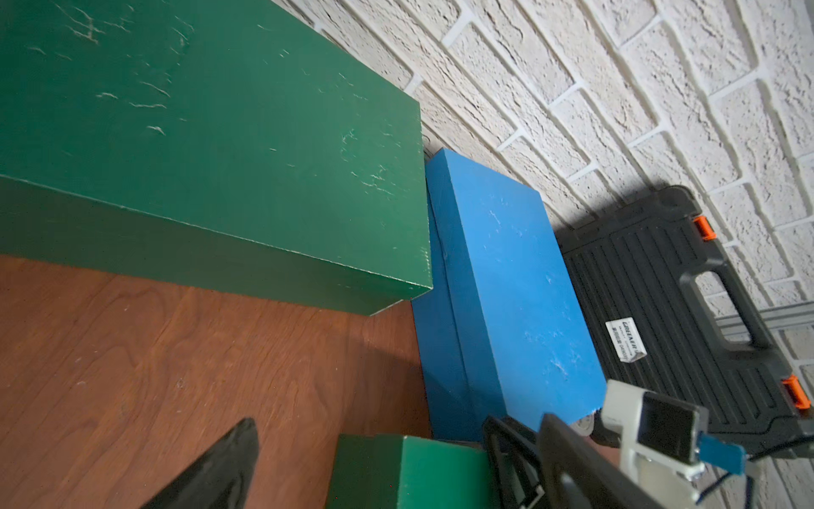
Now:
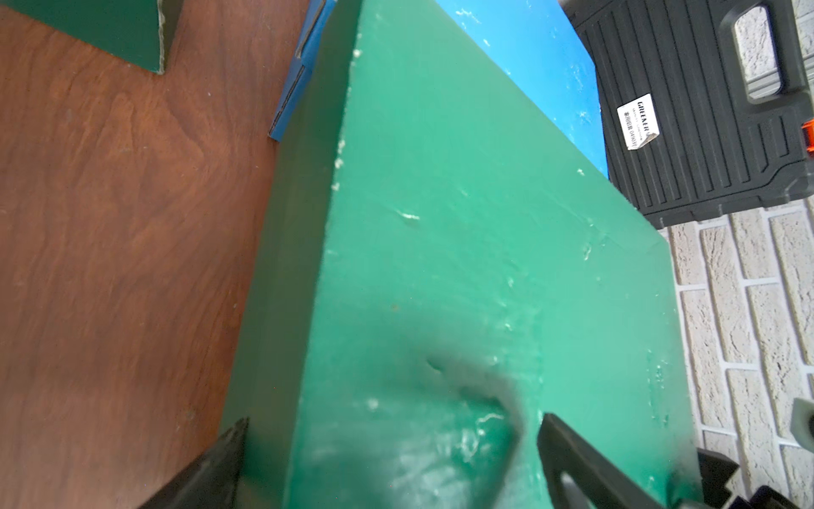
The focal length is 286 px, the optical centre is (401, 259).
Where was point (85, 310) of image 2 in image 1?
out of view
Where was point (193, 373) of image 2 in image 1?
out of view
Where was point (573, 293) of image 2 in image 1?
out of view
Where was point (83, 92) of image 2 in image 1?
[277, 386]
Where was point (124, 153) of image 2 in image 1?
[288, 423]
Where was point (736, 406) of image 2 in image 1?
out of view
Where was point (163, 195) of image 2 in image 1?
[302, 451]
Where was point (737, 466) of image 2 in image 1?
out of view
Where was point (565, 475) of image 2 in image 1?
on the gripper
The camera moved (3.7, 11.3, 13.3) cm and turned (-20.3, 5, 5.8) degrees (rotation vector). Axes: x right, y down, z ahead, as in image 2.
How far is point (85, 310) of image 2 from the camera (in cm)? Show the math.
Same point in image 1: out of view, so can't triangulate
Estimated depth ≈ 14.7 cm
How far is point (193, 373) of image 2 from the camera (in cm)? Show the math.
Same point in image 1: out of view, so can't triangulate
Estimated depth ≈ 17.0 cm
